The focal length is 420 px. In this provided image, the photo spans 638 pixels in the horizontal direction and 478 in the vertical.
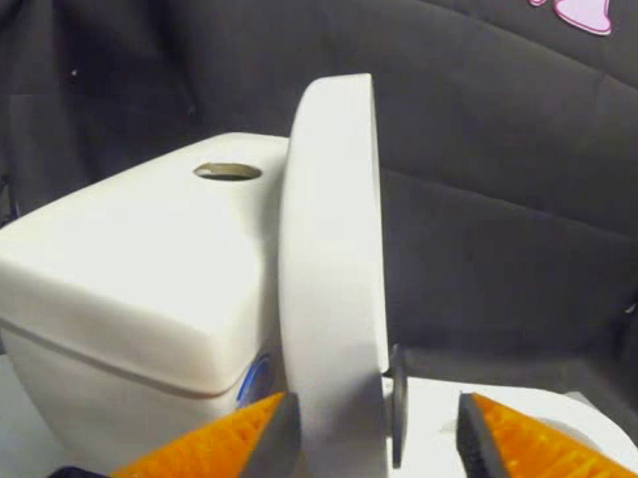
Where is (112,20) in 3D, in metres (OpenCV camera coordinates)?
(-0.497, -0.541, 0.739)

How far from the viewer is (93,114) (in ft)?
2.823

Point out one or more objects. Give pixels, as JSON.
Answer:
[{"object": "white plastic toilet lid", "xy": [330, 288]}, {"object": "pale floor", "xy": [25, 451]}, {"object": "white ceramic cistern", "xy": [130, 275]}]

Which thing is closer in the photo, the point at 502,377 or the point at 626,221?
the point at 626,221

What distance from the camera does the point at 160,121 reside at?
2.819 feet

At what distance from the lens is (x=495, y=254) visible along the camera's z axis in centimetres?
97.0

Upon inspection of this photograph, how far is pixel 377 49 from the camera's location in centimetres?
74.9

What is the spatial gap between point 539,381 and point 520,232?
659 mm

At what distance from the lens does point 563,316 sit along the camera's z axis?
107.1 cm

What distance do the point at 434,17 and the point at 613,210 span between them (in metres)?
0.700

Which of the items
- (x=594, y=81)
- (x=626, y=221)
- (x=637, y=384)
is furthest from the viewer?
(x=637, y=384)

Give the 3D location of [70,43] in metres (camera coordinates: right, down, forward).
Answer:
(-0.628, -0.507, 0.769)

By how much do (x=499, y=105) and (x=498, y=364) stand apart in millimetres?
906

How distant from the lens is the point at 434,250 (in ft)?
3.198

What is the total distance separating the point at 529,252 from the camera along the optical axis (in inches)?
37.74

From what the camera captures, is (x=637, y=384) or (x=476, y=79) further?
(x=637, y=384)

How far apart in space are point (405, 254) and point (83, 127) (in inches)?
34.21

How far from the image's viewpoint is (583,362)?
1.161 m
